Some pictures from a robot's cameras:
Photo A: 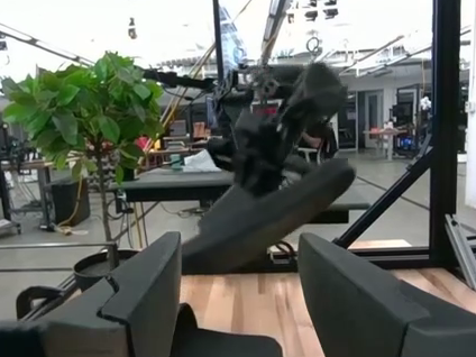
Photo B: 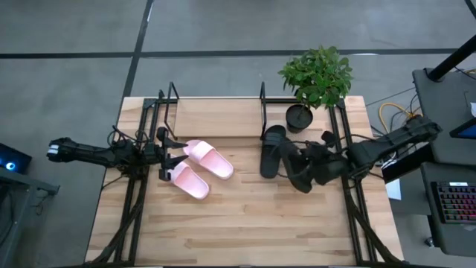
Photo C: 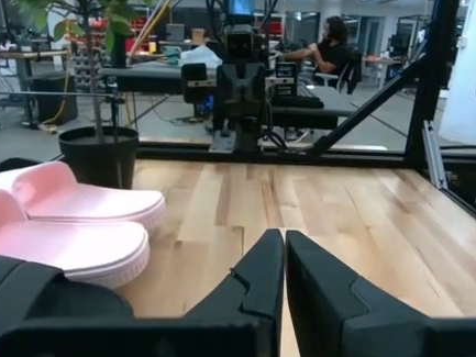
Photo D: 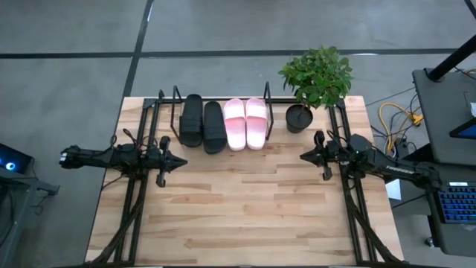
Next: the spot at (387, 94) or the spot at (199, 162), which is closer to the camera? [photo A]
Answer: spot at (199, 162)
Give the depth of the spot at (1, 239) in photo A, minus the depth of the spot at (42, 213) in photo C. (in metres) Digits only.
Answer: 3.10
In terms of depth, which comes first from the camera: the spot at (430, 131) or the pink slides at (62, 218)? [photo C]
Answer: pink slides at (62, 218)
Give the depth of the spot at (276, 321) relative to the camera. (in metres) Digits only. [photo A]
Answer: 0.57
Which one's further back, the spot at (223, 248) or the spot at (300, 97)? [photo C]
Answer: spot at (300, 97)
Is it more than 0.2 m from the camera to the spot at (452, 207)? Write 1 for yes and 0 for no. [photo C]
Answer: 1
